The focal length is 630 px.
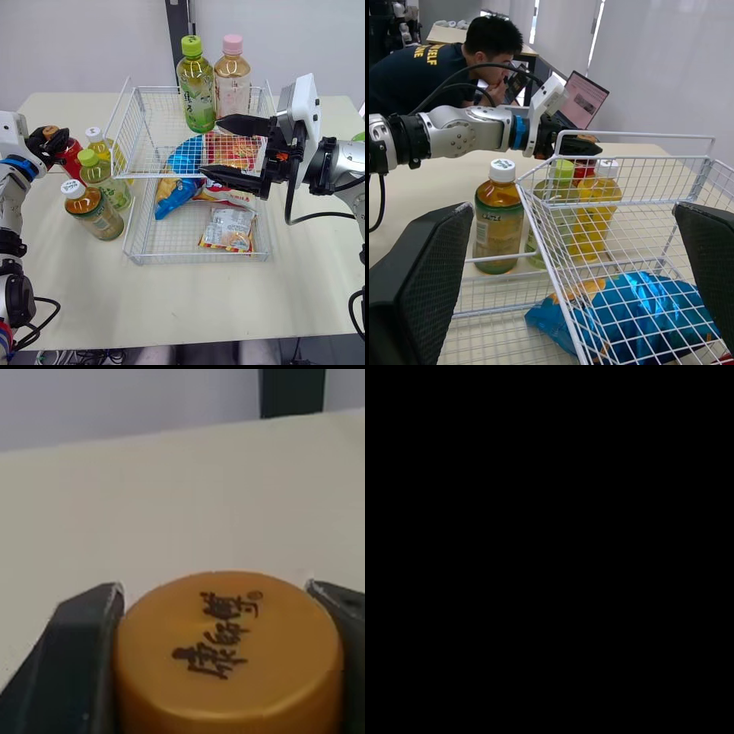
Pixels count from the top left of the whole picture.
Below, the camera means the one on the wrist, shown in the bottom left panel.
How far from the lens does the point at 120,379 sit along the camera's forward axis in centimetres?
64.5

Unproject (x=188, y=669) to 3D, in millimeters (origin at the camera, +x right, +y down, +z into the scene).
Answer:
(1, 14, 77)

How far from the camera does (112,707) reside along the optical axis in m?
0.075

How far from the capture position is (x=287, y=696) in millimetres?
72

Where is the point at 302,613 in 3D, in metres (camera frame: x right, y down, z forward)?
(0.016, 0.008, 0.086)

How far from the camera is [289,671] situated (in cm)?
7.6

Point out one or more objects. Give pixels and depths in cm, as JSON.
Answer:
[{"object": "brown cap", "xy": [228, 693], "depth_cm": 7.3}]

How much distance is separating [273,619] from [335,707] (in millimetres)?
14

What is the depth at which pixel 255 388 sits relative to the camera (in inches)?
26.91

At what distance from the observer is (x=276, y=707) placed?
2.80 inches

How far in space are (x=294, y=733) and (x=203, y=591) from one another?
0.026 metres

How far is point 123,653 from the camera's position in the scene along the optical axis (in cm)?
8.0

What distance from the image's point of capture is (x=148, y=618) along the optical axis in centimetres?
8.6
